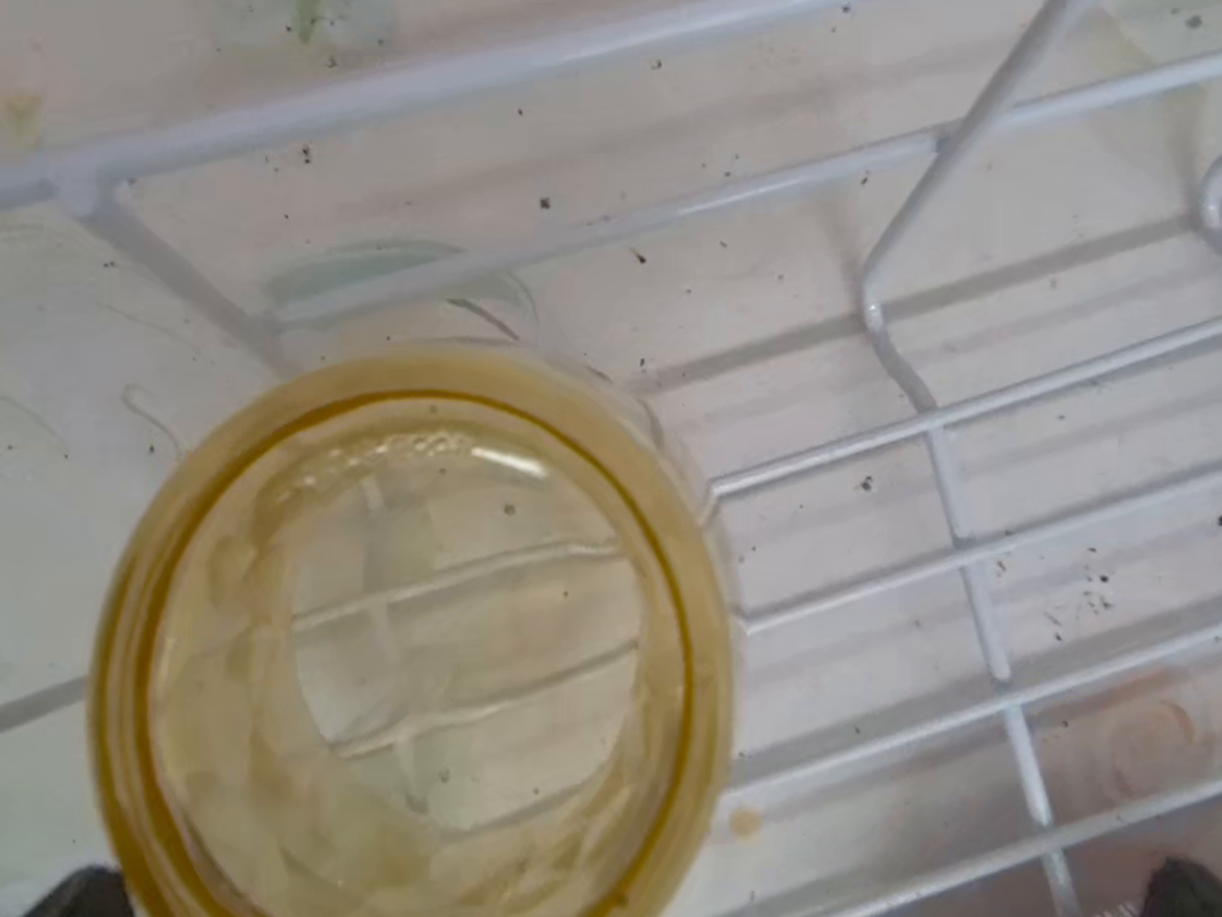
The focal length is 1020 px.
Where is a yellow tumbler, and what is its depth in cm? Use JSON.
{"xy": [408, 697], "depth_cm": 20.6}
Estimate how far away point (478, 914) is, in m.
0.098
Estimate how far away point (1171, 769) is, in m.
0.215
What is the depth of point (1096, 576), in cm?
21.9
